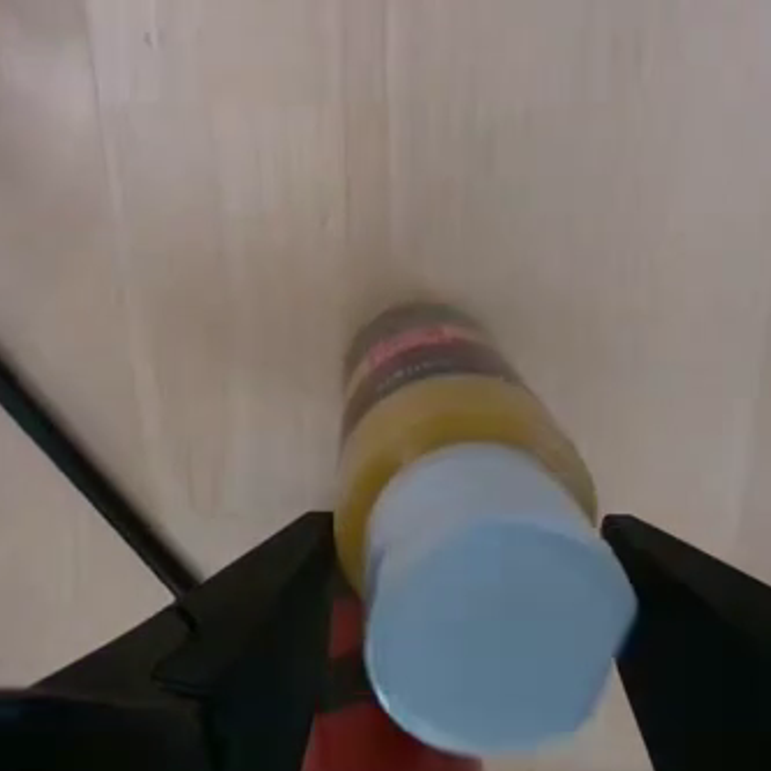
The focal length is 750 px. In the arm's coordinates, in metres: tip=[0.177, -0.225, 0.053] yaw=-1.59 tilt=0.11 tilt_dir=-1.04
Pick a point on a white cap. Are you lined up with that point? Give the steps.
White cap: at (498, 589)
Spot straight below the gripper: (465, 545)
Gap right in the image ≈ -0.003 m
Gap up in the image ≈ 0.013 m, ignoring height (the point only appears below the landing spot because of the viewpoint)
Image right, in the arm's axes = (cos(yaw), sin(yaw)) = (cos(-1.59), sin(-1.59)) = (-0.019, -1.000)
Image up, in the arm's axes = (-sin(yaw), cos(yaw)) = (1.000, -0.019)
Move = gap right × image right + gap up × image up = -0.003 × (-0.019, -1.000) + 0.013 × (1.000, -0.019) = (0.013, 0.003) m
New position = tip + move = (0.177, -0.225) + (0.013, 0.003) = (0.190, -0.222) m
Distance to move = √(0.013² + 0.003²) = 0.013 m
Lined up (within 0.02 m)? 0.013 < 0.02, so yes
